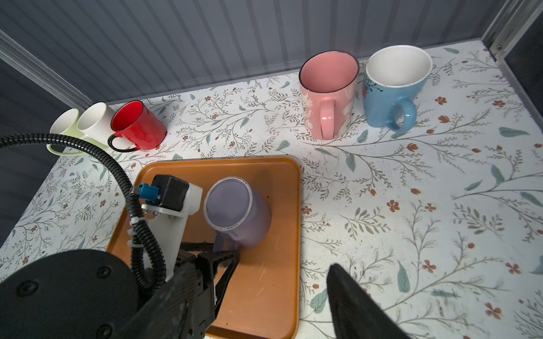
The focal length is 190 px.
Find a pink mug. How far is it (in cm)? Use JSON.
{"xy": [329, 73], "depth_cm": 32.9}
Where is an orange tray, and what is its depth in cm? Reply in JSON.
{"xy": [259, 312], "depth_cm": 27.0}
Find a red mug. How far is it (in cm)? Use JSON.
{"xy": [136, 125], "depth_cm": 43.1}
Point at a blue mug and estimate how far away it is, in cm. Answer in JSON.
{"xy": [398, 66], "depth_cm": 30.4}
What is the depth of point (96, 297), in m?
0.10
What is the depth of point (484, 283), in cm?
22.4
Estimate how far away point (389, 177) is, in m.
0.31
